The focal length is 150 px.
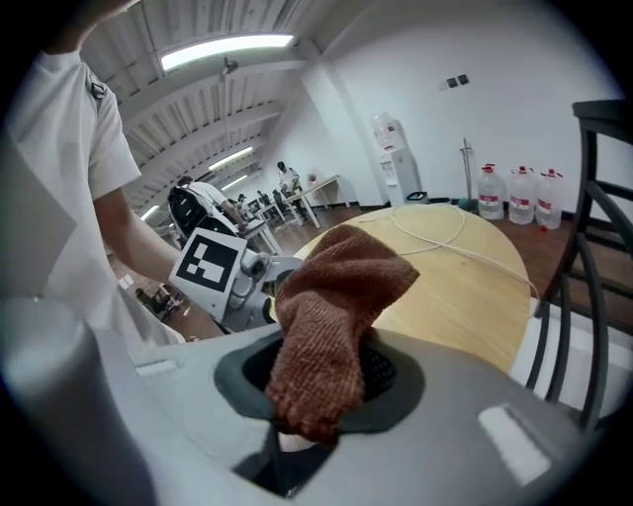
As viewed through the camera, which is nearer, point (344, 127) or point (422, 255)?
point (422, 255)

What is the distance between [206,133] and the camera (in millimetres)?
2346

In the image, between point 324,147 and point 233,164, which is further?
point 233,164

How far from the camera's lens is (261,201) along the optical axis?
4.791 metres

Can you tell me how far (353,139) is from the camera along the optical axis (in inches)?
78.93

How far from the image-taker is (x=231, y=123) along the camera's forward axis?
2.514m

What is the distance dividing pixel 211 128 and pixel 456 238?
4.287 m

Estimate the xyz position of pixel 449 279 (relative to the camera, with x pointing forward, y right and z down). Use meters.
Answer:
(0.200, 0.219, 0.050)

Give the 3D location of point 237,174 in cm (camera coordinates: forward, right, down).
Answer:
(459.5, -282.3, -264.0)

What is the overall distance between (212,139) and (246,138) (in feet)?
6.888

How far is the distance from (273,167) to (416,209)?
6.002m

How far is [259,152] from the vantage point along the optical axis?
4566 mm

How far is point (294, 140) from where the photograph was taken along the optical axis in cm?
335.0

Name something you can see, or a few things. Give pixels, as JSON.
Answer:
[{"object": "brown cloth", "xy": [331, 325]}]

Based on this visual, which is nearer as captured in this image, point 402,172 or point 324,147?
point 402,172

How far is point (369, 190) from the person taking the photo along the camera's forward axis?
8.040 feet

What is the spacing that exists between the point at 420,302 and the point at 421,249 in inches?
5.39

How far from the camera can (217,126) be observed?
238.2cm
